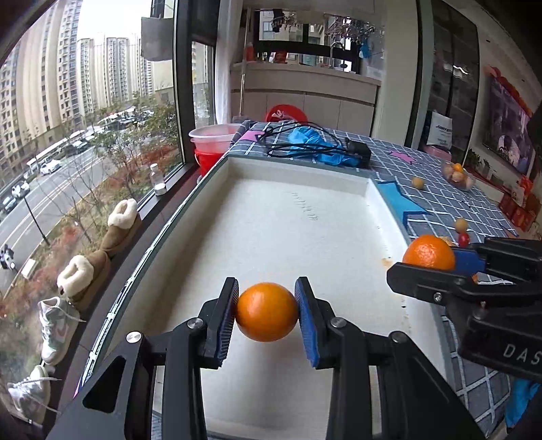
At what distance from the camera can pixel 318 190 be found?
28.3 centimetres

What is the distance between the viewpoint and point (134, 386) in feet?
0.126

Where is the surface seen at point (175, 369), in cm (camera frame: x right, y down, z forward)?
(-3.0, 4.7, 4.8)

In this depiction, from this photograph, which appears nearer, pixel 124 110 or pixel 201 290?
pixel 201 290

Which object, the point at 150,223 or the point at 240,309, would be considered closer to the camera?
the point at 240,309

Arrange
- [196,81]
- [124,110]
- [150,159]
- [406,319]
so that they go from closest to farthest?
[406,319], [124,110], [150,159], [196,81]

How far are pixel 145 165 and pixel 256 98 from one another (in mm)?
957

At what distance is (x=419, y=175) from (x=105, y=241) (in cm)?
99.4

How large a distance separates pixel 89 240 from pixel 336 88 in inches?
70.98

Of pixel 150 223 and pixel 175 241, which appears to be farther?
pixel 150 223

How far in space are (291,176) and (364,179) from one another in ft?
0.337

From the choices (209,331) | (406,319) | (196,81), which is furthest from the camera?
(196,81)

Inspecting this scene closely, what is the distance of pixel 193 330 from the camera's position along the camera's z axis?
0.068 metres

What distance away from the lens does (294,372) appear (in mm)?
103

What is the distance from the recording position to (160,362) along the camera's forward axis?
0.192ft

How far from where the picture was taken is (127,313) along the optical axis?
9.3cm

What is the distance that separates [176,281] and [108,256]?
0.665m

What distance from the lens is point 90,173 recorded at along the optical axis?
0.637 m

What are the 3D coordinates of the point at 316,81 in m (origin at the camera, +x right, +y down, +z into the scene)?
(0.346, -1.042, 1.297)

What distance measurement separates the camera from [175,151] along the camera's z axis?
118.9 centimetres

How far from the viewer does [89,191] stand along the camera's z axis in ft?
2.099

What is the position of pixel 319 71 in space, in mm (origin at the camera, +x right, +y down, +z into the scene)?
(368, -1112, 1235)

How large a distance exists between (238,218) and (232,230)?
19mm
